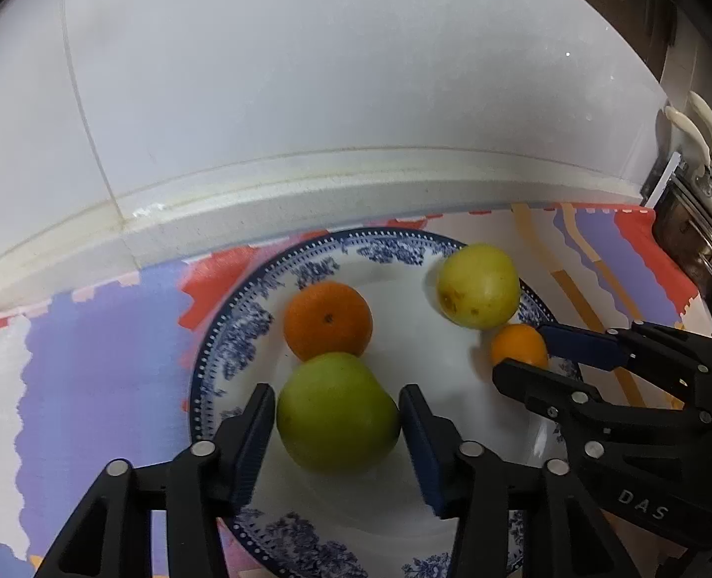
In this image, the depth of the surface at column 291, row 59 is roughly 12.5 cm.
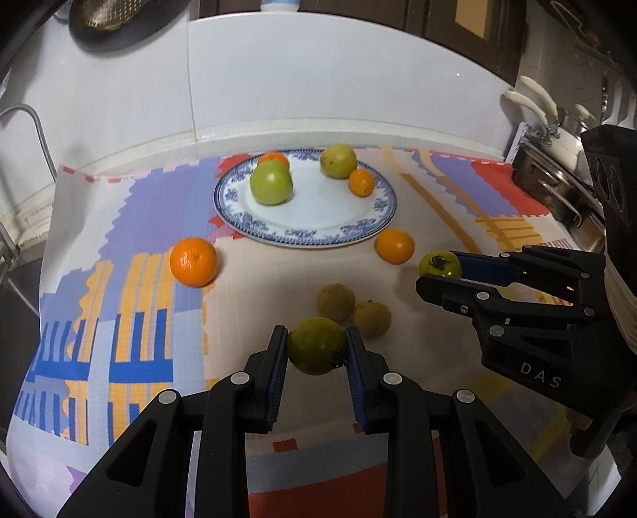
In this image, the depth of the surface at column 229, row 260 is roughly 20.7 cm.
